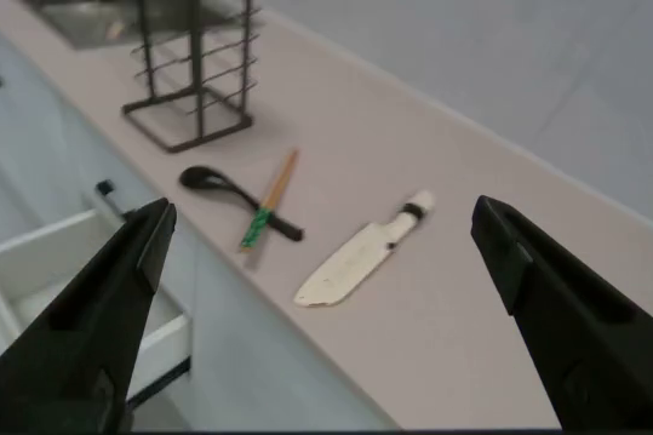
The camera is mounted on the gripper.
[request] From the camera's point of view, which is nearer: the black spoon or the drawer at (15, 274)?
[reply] the black spoon
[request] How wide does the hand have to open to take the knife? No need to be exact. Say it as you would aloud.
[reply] four centimetres
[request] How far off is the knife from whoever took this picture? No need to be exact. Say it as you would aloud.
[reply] forty-three centimetres
